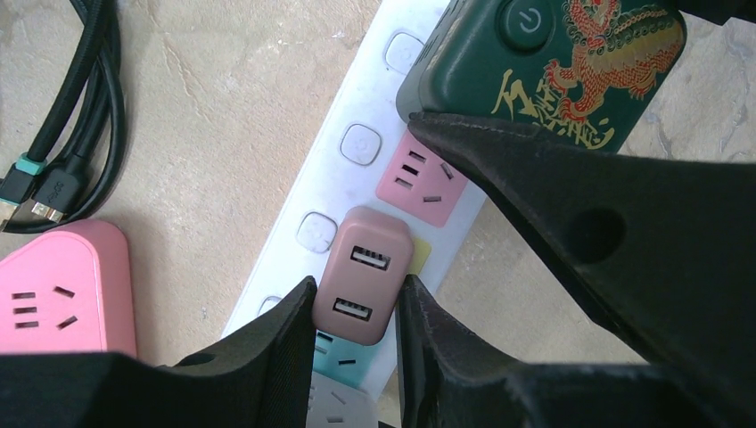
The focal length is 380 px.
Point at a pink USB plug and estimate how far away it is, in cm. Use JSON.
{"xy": [373, 247], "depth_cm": 12.2}
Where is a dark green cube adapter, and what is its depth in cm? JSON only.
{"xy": [557, 64], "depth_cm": 9.6}
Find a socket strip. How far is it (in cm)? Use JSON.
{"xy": [348, 162], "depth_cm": 15.5}
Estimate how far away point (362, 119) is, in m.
0.153
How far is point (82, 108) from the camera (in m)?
0.174
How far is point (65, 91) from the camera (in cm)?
16.0
